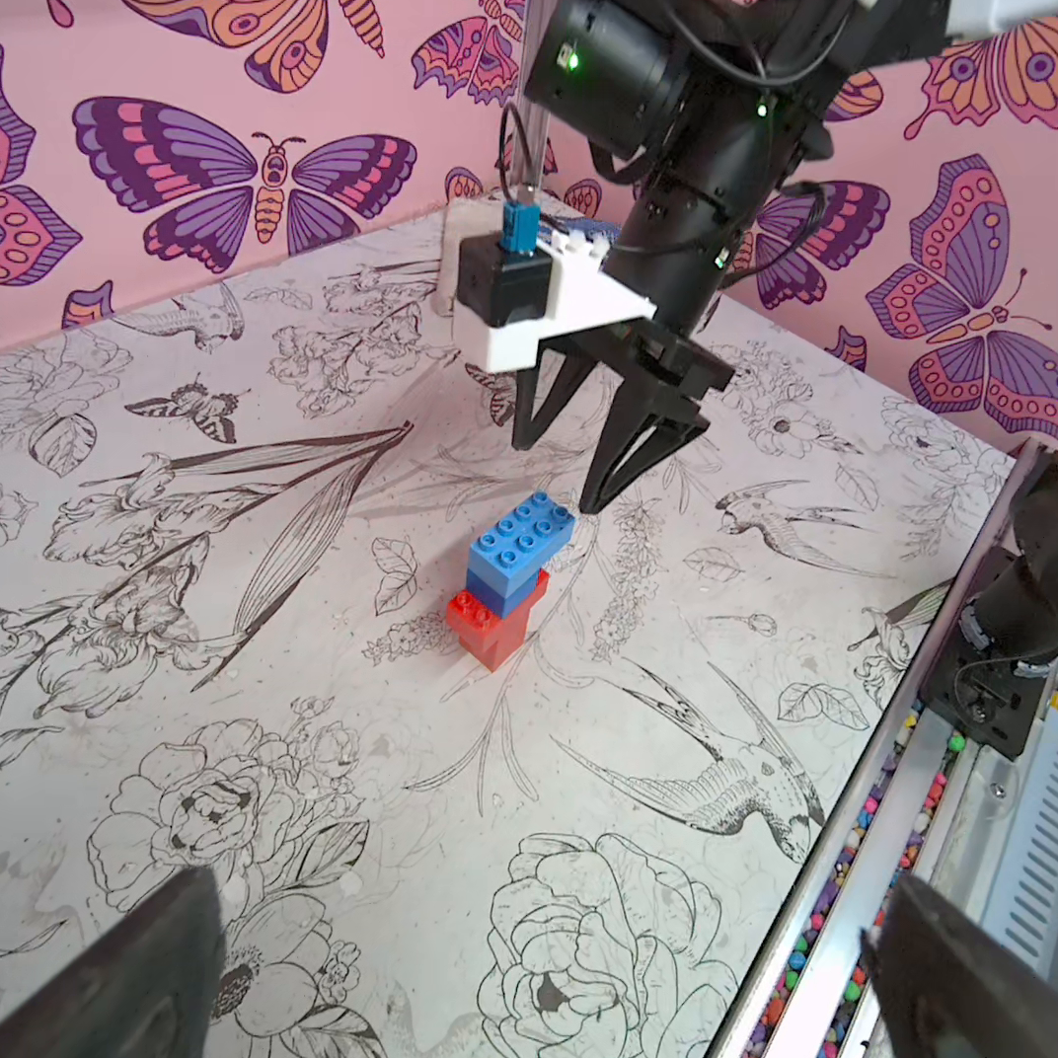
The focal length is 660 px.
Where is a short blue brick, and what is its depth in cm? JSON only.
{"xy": [519, 543], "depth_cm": 38.7}
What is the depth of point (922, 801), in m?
0.429
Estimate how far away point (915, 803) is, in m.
0.427
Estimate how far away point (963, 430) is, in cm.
71.0
